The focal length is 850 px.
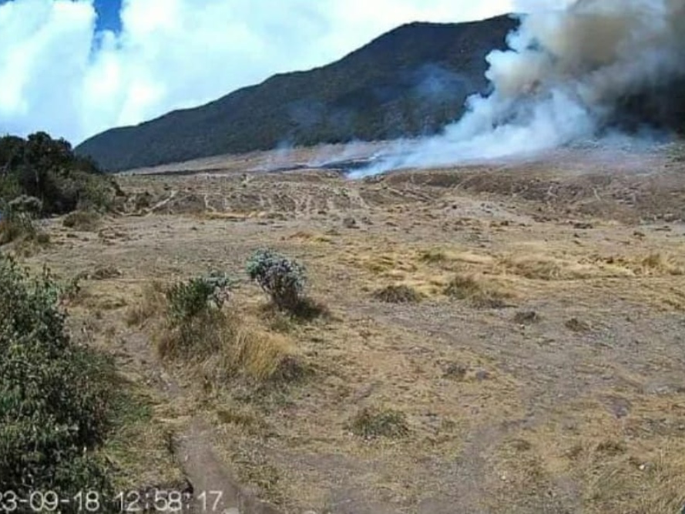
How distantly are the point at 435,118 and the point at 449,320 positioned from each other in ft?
191

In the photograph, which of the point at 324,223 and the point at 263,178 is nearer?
the point at 324,223

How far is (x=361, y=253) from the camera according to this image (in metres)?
18.4

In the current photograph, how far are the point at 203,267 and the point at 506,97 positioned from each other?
40.5 m

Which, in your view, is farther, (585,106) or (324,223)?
(585,106)

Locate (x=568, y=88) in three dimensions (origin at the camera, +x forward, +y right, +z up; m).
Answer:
(48.56, 12.84, 9.60)

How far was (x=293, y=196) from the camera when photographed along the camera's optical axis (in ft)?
119

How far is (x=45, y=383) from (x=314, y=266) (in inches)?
396

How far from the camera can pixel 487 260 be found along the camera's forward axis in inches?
697

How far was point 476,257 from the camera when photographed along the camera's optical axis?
1793 cm

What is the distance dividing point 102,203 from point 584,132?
86.3 ft

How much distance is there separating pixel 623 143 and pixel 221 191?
19.5 metres

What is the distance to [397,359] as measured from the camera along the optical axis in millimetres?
10231

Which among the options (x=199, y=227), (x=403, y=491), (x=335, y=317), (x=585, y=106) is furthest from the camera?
(x=585, y=106)

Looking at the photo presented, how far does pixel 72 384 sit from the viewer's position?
7.27m

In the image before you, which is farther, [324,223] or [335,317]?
[324,223]

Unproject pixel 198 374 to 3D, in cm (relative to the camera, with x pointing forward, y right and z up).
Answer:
(905, -153, -125)

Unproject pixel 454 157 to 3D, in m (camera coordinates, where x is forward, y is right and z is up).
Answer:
(47.79, 6.26, 5.57)

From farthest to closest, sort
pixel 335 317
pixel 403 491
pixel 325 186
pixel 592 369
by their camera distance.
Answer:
pixel 325 186 > pixel 335 317 > pixel 592 369 > pixel 403 491

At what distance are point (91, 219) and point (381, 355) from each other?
681 inches

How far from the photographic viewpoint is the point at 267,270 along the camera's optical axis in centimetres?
1249

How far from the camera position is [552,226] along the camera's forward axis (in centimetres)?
2540

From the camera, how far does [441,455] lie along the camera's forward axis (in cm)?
750
